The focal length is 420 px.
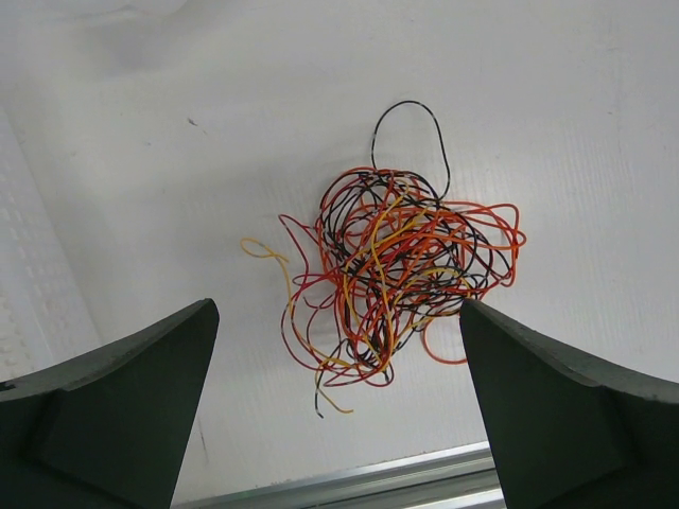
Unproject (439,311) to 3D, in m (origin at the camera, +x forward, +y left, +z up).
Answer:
(0.300, -0.070, -0.036)

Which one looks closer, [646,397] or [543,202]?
[646,397]

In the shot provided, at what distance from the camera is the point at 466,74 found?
28.7cm

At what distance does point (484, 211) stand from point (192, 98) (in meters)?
0.22

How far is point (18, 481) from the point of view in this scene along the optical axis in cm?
6.3

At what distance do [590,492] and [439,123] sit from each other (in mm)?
257

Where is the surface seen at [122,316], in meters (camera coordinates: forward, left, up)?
(0.292, 0.155, -0.039)

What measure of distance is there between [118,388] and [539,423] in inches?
3.57

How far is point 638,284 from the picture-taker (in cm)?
30.8

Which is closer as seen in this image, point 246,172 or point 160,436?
point 160,436

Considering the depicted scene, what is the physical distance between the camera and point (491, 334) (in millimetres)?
120

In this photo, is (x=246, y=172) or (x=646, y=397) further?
(x=246, y=172)

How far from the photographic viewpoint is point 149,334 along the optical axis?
10.7cm

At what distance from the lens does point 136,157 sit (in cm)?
28.1

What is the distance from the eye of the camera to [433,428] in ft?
1.03

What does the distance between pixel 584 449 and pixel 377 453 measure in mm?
265

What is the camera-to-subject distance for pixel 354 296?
28.9 cm
